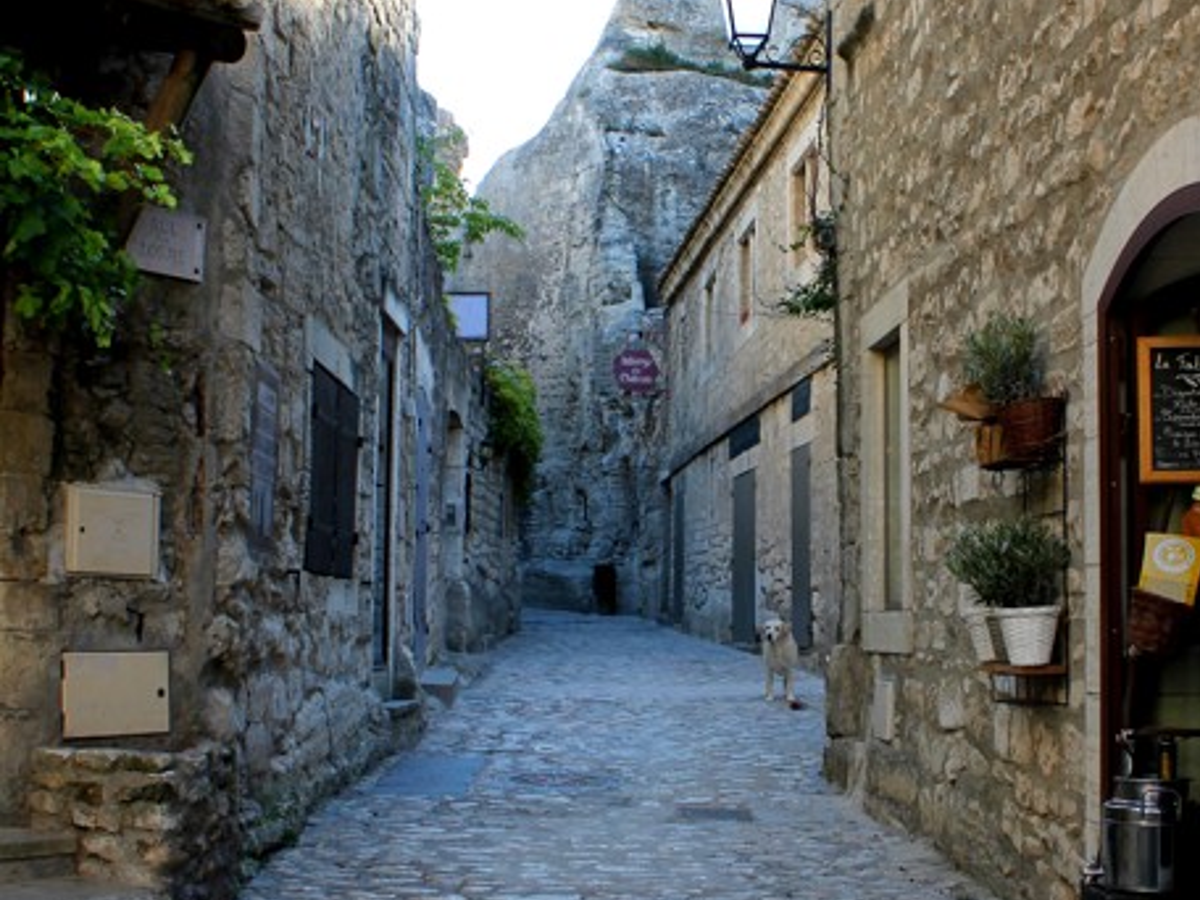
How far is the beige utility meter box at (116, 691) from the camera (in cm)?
520.7
